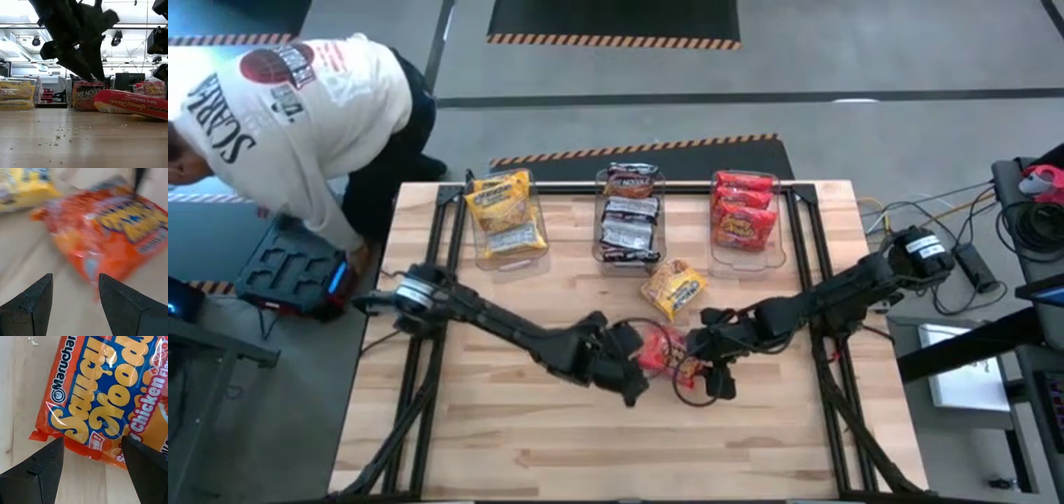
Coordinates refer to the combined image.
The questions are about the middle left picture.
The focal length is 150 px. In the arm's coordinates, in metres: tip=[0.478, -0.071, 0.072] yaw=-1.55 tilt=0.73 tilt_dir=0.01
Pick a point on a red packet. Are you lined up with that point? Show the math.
Red packet: pixel (116, 228)
Spot straight below the gripper: (70, 293)
Error right in the image ≈ 0.049 m
Error up in the image ≈ 0.063 m
Image right, in the arm's axes = (cos(yaw), sin(yaw)) = (cos(-1.55), sin(-1.55)) = (0.021, -1.000)
Image up, in the arm's axes = (-sin(yaw), cos(yaw)) = (1.000, 0.021)
Move = error right × image right + error up × image up = 0.049 × (0.021, -1.000) + 0.063 × (1.000, 0.021) = (0.064, -0.048) m
Target = tip + move = (0.478, -0.071) + (0.064, -0.048) = (0.542, -0.119) m
Length of the move = √(0.064² + (-0.048)²) = 0.080 m
Lined up (within 0.02 m)? 0.080 ≥ 0.02, so no
